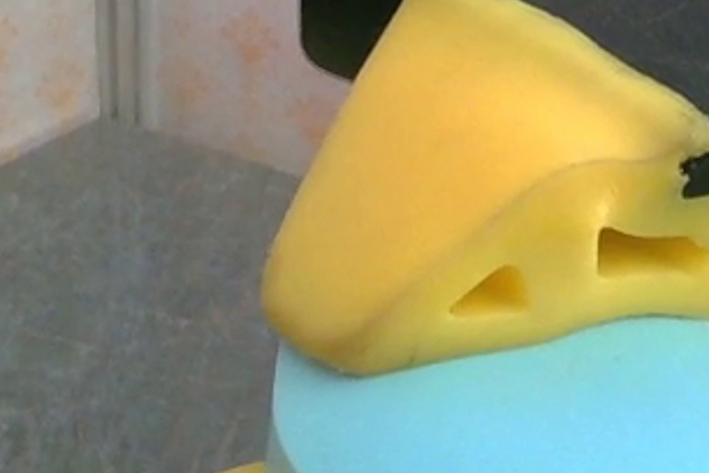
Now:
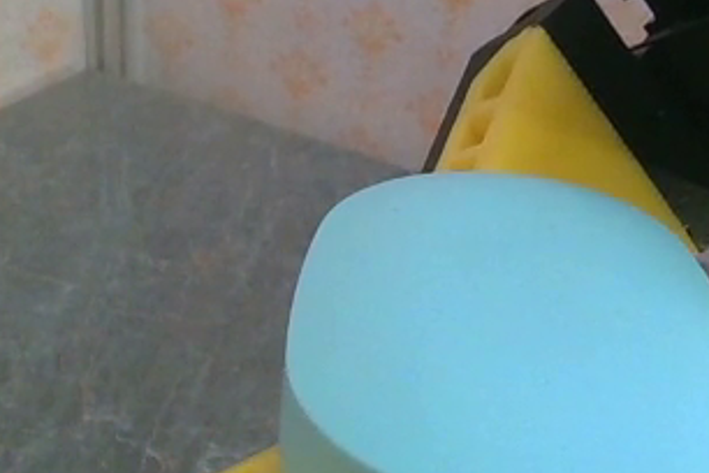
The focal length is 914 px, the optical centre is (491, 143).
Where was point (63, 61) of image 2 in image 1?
[77, 109]
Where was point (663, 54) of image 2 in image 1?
moved
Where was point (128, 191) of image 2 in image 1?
[145, 245]
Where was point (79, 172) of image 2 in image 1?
[95, 226]
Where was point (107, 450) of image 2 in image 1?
out of view
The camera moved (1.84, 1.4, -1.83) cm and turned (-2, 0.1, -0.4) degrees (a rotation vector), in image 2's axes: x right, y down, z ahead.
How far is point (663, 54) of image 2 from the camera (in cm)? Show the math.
Same point in image 1: it moved, so can't triangulate
Depth by eye ≈ 18.9 cm
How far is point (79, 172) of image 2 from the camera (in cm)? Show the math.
Same point in image 1: (95, 226)
Lens distortion: small
Corrected for the turn = (95, 226) rotated by (2, -0.1, 0.4) degrees = (94, 191)
Disparity in y = 191 - 172 = 19 px
Pixels from centre = 191 - 143 = 48 px
Depth = (focal length · move down - pixels from centre · move ahead) / disparity = (914 · 1.4 - 48 · (-1.83)) / 19 = (1279.6 - (-87.84)) / 19 = 1367.44 / 19 = 72.0 cm
